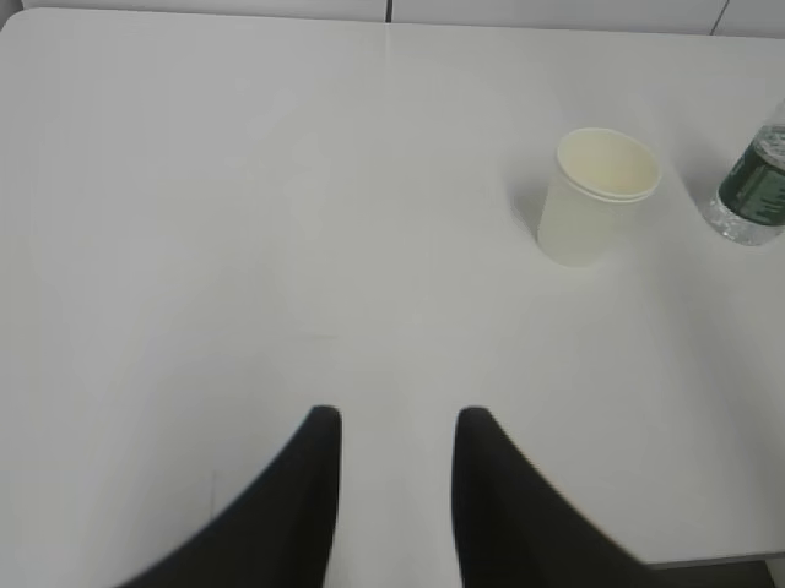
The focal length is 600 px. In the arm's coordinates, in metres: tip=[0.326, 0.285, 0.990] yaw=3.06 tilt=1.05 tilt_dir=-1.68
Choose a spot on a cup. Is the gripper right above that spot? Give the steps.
Cup: at (595, 200)
Spot straight below the gripper: below the image
Error right in the image: about 0.146 m
Error up in the image: about 0.253 m
Image right, in the arm's axes = (cos(yaw), sin(yaw)) = (cos(3.06), sin(3.06)) = (-0.997, 0.082)
Image up, in the arm's axes = (-sin(yaw), cos(yaw)) = (-0.082, -0.997)
Move = error right * image right + error up * image up = 0.146 * (-0.997, 0.082) + 0.253 * (-0.082, -0.997) = (-0.166, -0.240) m
New position = tip + move = (0.326, 0.285) + (-0.166, -0.240) = (0.160, 0.045) m
Distance to move = sqrt((-0.166)^2 + (-0.240)^2) = 0.292 m
Lined up (within 0.02 m)? 0.292 >= 0.02, so no
